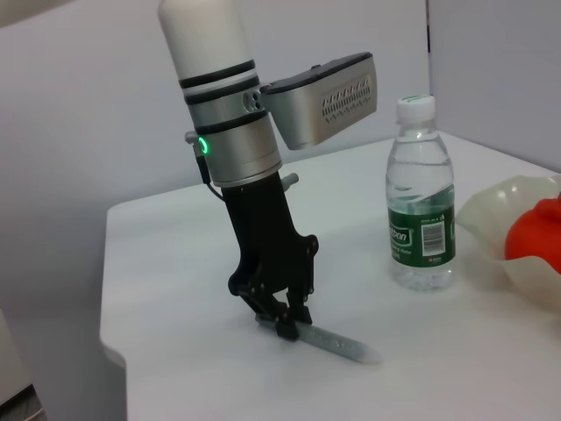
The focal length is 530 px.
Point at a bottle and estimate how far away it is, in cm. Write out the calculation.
Position in the image: (421, 211)
Opposite edges: (418, 95), (422, 289)
Size in pixels = √((422 - 418)² + (289 - 95)²) = 194 px
True size ≈ 17.7 cm
Distance from the camera = focal length × true size / size in pixels = 530 × 17.7 / 194 = 48.4 cm
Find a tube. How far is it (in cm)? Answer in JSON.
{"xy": [337, 345], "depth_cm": 43.4}
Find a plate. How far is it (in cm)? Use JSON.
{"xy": [504, 231], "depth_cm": 53.3}
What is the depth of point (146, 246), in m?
0.690
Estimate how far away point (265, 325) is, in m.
0.482
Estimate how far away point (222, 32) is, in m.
0.354
